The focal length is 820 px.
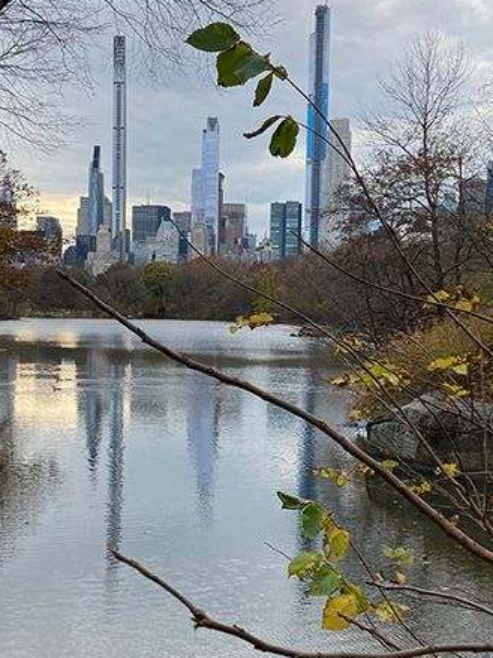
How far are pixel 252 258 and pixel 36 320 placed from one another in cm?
1434

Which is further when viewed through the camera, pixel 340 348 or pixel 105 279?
pixel 105 279

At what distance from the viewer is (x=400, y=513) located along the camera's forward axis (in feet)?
24.5

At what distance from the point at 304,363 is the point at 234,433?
11493 mm

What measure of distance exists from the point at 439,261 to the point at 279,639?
35.7 ft

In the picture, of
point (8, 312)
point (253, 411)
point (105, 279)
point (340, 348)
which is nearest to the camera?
point (340, 348)

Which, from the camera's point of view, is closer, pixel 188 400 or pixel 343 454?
pixel 343 454

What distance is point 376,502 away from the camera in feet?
25.8

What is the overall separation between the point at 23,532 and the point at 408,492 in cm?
586

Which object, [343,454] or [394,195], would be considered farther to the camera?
[394,195]

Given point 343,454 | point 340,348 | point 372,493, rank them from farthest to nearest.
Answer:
point 343,454
point 372,493
point 340,348

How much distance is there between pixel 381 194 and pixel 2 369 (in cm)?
1024

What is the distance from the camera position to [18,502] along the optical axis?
7.21 m

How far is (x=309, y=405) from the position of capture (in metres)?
13.6

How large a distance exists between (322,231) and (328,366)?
5.31 metres

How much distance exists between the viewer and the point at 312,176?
66.2ft

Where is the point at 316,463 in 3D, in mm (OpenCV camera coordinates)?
(833, 1602, 9618)

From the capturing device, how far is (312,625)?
473cm

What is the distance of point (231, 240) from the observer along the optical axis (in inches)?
1601

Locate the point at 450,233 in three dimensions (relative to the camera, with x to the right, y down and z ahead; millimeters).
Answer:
(3975, -1858, 16088)

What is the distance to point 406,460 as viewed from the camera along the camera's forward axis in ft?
30.4

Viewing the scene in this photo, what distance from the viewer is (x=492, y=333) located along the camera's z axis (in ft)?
33.9

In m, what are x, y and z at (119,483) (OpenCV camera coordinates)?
(-1.27, 1.54, 8.06)
